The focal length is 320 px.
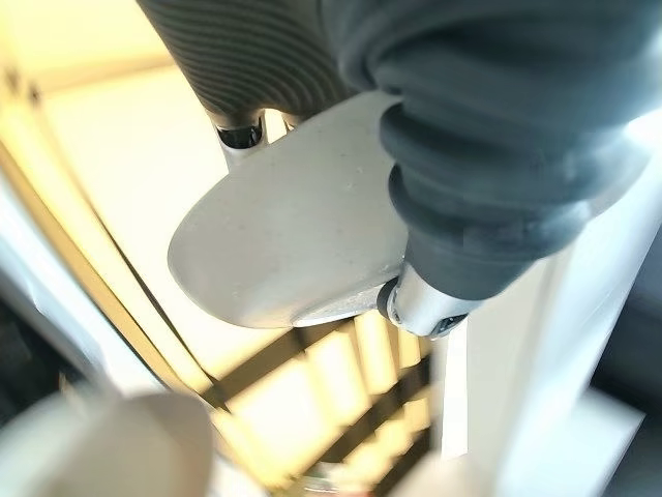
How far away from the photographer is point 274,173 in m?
0.09

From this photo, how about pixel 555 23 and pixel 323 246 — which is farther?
pixel 323 246

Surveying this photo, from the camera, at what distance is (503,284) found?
0.283 feet

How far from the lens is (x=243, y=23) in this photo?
65 mm

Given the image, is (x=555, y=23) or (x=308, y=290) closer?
(x=555, y=23)

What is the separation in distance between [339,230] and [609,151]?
0.06 meters

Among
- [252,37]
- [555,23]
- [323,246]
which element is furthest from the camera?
[323,246]

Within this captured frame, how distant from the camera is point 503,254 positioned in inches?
2.84

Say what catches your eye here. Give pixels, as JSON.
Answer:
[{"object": "plate", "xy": [289, 249]}]

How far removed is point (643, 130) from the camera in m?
0.06

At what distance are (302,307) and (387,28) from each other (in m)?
0.08

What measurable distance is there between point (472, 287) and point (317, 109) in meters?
0.06

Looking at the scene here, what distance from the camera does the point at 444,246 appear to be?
0.07m

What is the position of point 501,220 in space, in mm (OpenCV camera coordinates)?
(34, -10, 67)

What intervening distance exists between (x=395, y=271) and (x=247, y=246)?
0.05 meters

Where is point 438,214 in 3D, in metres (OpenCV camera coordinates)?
(0.022, -0.011, 0.071)

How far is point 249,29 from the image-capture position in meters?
0.07

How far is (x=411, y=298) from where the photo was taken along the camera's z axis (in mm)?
102
